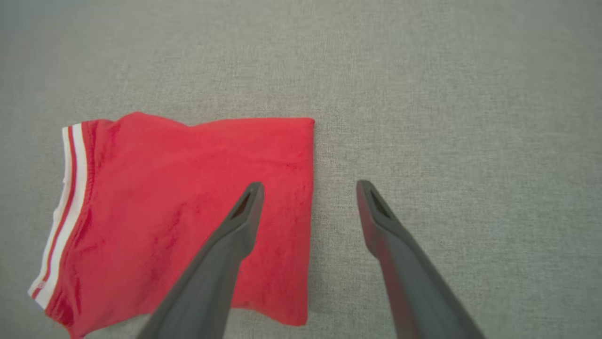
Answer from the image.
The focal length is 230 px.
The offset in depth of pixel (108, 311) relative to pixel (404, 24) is -65 mm.
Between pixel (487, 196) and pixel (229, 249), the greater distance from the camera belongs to pixel (487, 196).
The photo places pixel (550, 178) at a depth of 167 mm.
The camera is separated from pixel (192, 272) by 64 mm.
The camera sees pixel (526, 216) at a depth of 162 mm.
